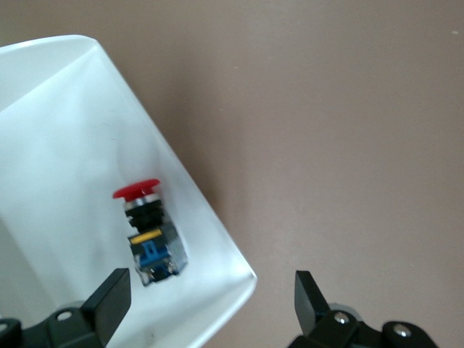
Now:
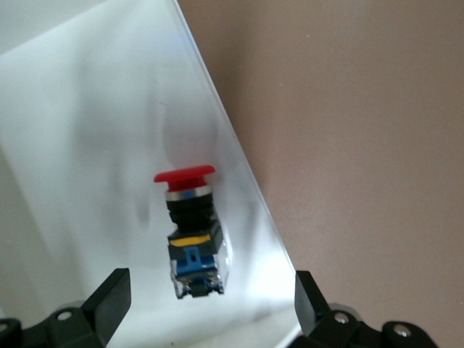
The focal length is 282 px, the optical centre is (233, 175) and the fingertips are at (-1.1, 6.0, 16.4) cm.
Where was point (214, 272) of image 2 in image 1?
[169, 259]
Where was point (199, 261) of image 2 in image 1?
[155, 252]
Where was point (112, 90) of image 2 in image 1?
[71, 137]
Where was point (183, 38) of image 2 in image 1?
[122, 89]
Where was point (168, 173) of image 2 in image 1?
[123, 189]
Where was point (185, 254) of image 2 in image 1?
[144, 248]
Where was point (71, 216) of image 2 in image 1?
[52, 242]
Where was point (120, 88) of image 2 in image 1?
[76, 134]
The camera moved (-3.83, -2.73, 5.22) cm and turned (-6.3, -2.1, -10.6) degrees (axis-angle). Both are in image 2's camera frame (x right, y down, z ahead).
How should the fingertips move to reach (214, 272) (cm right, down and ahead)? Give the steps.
In image 1: (169, 259)
Lens distortion: small
Corrected for the turn = (169, 259) rotated by (6.3, 2.1, 10.6) degrees = (170, 214)
Shift in y = 214 - 272 = -58 px
Pixels from centre = 214 - 175 = 39 px
Depth = (focal length * move down - pixels from centre * move ahead) / shift = (282 * (-2.73) - 39 * 5.22) / (-58) = (-769.86 - 203.58) / (-58) = -973.44 / (-58) = 16.8 cm
Right of the camera = (x - centre x) * depth / focal length = (214 - 233) * 16.8 / 282 = -1.1 cm
Down from the camera = (y - centre y) * depth / focal length = (272 - 175) * 16.8 / 282 = 5.8 cm
Offset = (right, down, depth) - fingertips = (-1.1, 5.8, 16.8) - (-1.1, 6.0, 16.4) = (0.0, -0.2, 0.4) cm
Between the fingers? yes
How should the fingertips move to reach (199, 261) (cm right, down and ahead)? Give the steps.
In image 1: (155, 252)
Lens distortion: small
Corrected for the turn = (155, 252) rotated by (6.3, 2.1, 10.6) degrees = (158, 205)
Shift in y = 205 - 261 = -56 px
Pixels from centre = 205 - 175 = 30 px
Depth = (focal length * move down - pixels from centre * move ahead) / shift = (282 * (-2.73) - 30 * 5.22) / (-56) = (-769.86 - 156.6) / (-56) = -926.46 / (-56) = 16.5 cm
Right of the camera = (x - centre x) * depth / focal length = (199 - 233) * 16.5 / 282 = -2.0 cm
Down from the camera = (y - centre y) * depth / focal length = (261 - 175) * 16.5 / 282 = 5.0 cm
Offset = (right, down, depth) - fingertips = (-2.0, 5.0, 16.5) - (-1.1, 6.0, 16.4) = (-0.9, -1.0, 0.1) cm
Between the fingers? yes
